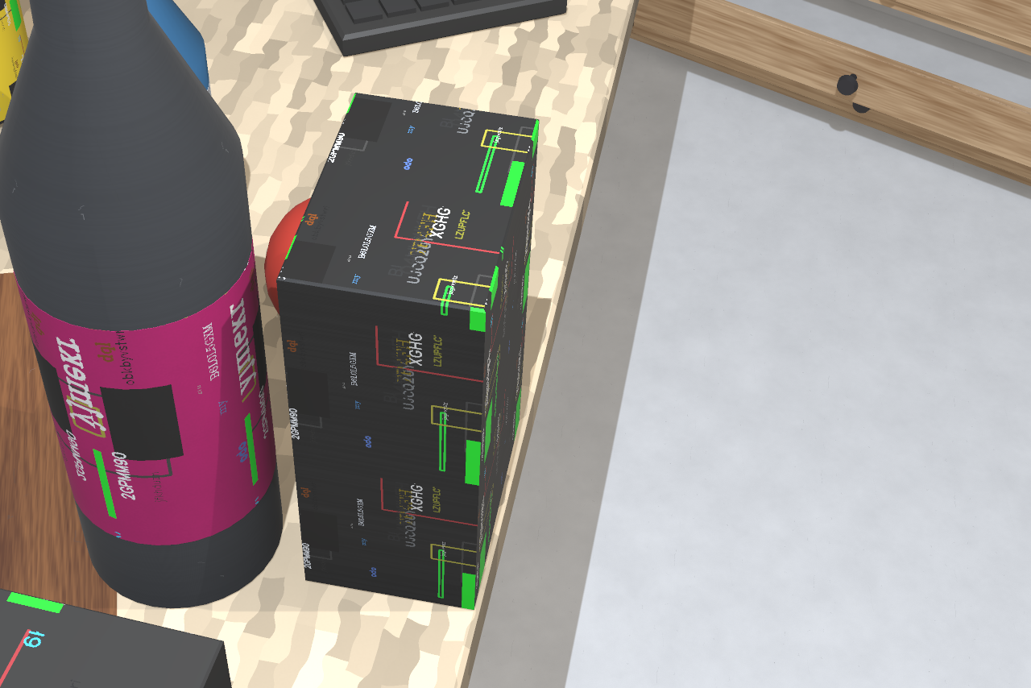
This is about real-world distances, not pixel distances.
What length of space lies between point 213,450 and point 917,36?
72.63 inches

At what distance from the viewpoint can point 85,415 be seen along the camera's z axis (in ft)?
1.667

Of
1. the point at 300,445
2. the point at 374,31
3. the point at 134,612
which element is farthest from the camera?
the point at 374,31

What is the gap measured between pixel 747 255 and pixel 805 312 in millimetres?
122

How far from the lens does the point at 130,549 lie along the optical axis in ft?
1.831

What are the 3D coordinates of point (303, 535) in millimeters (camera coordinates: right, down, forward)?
(-79, 71, 573)

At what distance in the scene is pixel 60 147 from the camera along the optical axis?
43.8cm

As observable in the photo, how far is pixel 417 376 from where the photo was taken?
1.635ft

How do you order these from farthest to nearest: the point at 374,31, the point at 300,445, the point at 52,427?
the point at 374,31
the point at 52,427
the point at 300,445

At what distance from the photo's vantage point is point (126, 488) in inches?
20.91

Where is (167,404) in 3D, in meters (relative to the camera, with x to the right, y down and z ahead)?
(-0.113, 0.020, 0.502)

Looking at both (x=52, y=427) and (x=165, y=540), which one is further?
(x=52, y=427)

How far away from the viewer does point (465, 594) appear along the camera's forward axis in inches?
22.88

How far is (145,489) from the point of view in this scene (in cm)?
53.0

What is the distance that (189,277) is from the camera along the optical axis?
47.0 centimetres

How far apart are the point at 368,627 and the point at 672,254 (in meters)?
1.481

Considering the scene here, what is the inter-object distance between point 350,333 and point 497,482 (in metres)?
0.132

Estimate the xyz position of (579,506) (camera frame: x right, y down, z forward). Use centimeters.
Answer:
(7.2, 18.2, 172.7)

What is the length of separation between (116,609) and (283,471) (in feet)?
0.291

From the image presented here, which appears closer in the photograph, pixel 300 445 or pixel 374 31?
pixel 300 445

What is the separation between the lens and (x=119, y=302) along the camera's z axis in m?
0.466

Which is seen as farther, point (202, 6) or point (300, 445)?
point (202, 6)

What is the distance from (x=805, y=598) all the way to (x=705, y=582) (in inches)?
4.26
